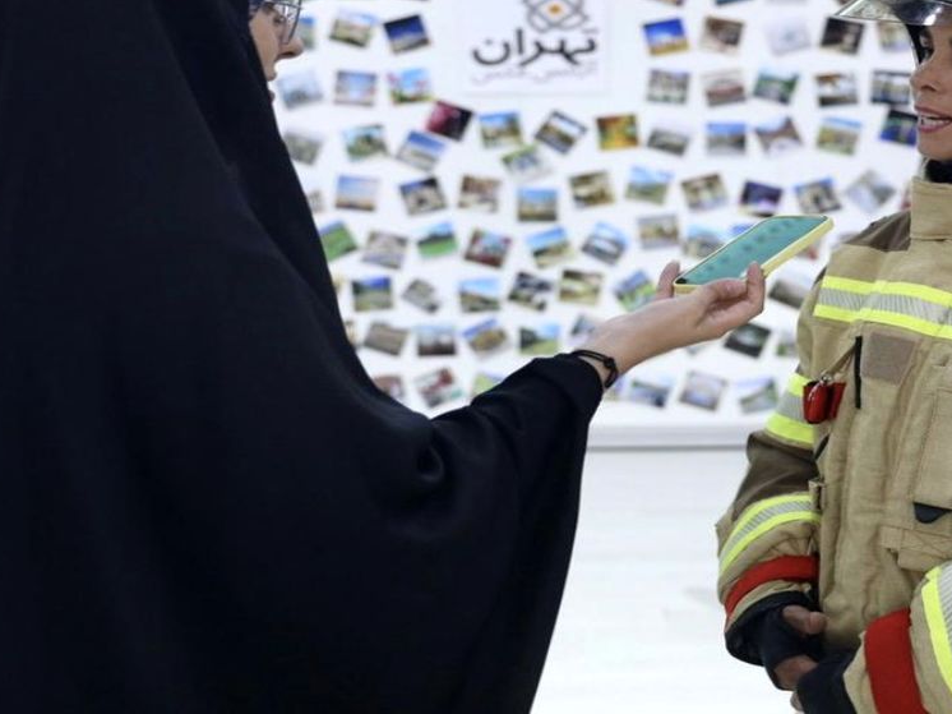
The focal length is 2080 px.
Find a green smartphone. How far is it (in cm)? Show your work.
Pixel: (757, 248)
Edges: (674, 285), (832, 217)
Apparent size = √((832 - 674)² + (285 - 217)²) = 172 px
Real size ≈ 16.1 cm
Distance from the camera = focal length × real size / apparent size = 2080 × 16.1 / 172 = 194.7 cm
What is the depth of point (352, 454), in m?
1.522
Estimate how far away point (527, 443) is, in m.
1.655
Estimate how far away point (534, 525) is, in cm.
168.0
